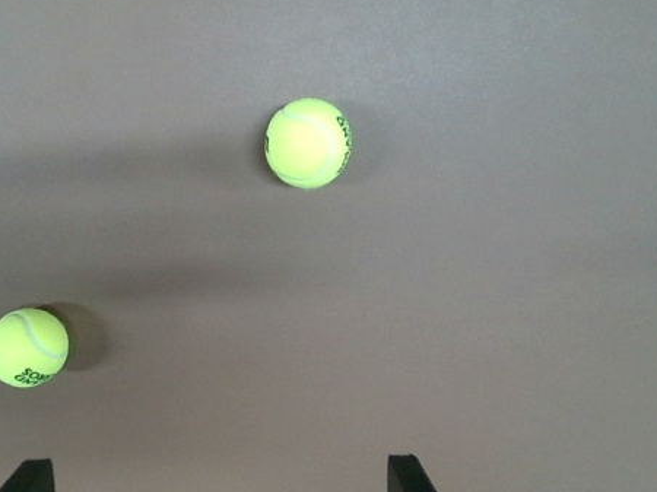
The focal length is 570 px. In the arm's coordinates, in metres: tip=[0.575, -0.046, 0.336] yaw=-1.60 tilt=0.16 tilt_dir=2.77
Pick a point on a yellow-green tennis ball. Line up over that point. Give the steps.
Yellow-green tennis ball: pixel (308, 137)
Going straight down, the gripper lands at: (262, 227)
Gap right in the picture ≈ 0.036 m
Gap up in the picture ≈ 0.079 m
Picture right, in the arm's axes = (cos(yaw), sin(yaw)) = (cos(-1.60), sin(-1.60)) = (-0.029, -1.000)
Picture up, in the arm's axes = (-sin(yaw), cos(yaw)) = (1.000, -0.029)
Move = gap right · picture right + gap up · picture up = 0.036 · (-0.029, -1.000) + 0.079 · (1.000, -0.029) = (0.078, -0.038) m
Goal = tip + move = (0.575, -0.046) + (0.078, -0.038) = (0.653, -0.084) m
Distance to move = √(0.078² + (-0.038)²) = 0.087 m
Lined up before the move (within 0.02 m)? 0.087 ≥ 0.02, so no
